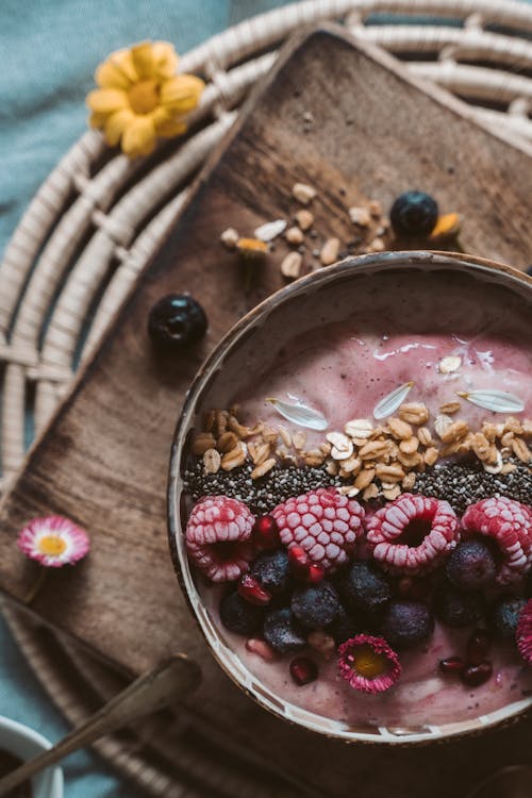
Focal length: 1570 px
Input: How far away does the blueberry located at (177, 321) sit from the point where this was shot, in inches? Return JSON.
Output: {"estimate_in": 16.0}
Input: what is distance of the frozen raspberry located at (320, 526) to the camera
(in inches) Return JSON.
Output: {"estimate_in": 14.6}
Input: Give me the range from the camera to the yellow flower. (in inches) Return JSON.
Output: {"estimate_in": 17.1}
